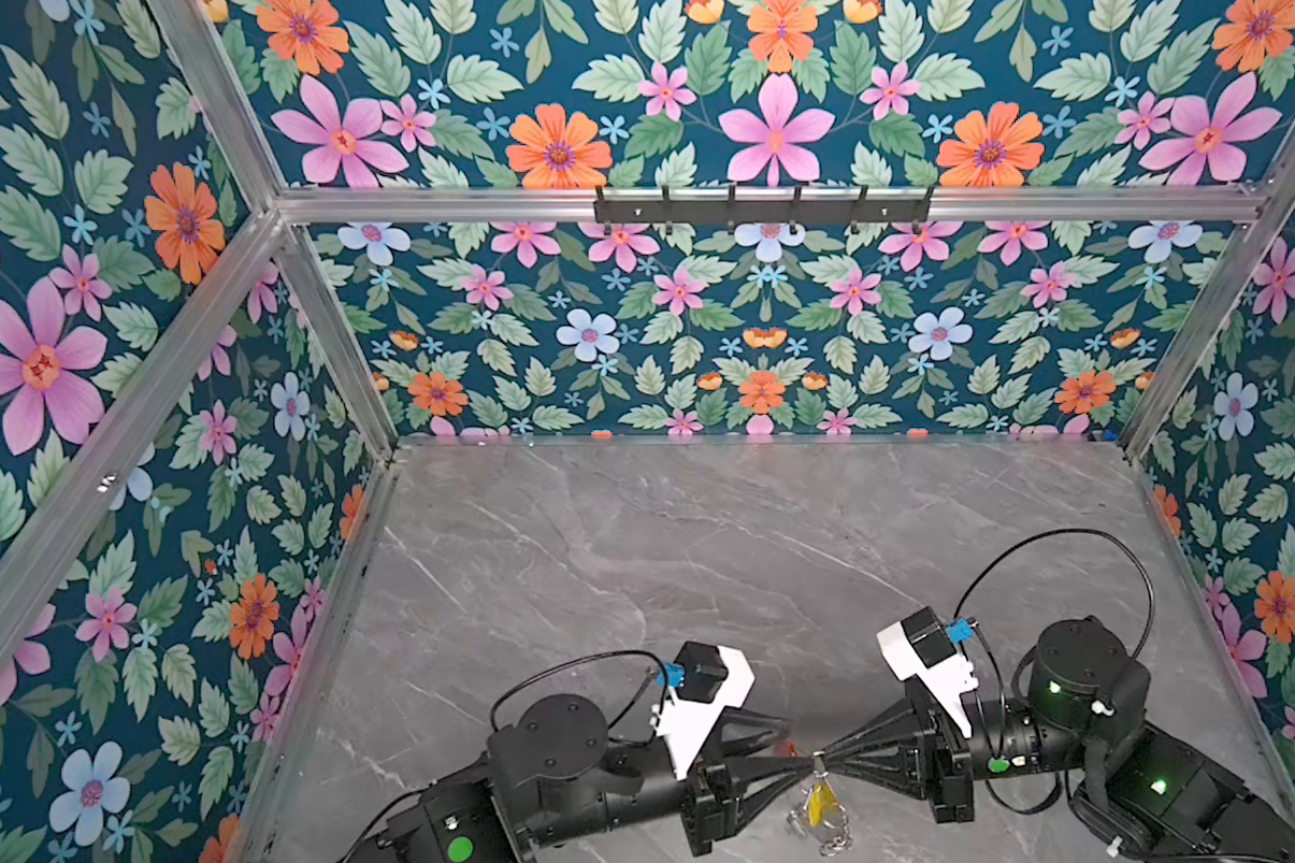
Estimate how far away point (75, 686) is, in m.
0.699
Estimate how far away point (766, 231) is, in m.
0.999
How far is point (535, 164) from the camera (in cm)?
92.3
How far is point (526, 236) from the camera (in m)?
1.000
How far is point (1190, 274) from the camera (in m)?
1.050
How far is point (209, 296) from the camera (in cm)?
82.9
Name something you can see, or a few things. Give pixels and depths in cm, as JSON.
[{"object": "black hook rail", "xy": [666, 212], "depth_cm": 93.7}]
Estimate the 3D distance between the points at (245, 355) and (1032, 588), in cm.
103.1
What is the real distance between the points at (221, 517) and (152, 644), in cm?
16.6
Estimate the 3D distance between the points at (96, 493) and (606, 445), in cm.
67.0
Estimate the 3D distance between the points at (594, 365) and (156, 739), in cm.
69.4
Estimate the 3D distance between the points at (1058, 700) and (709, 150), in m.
0.710
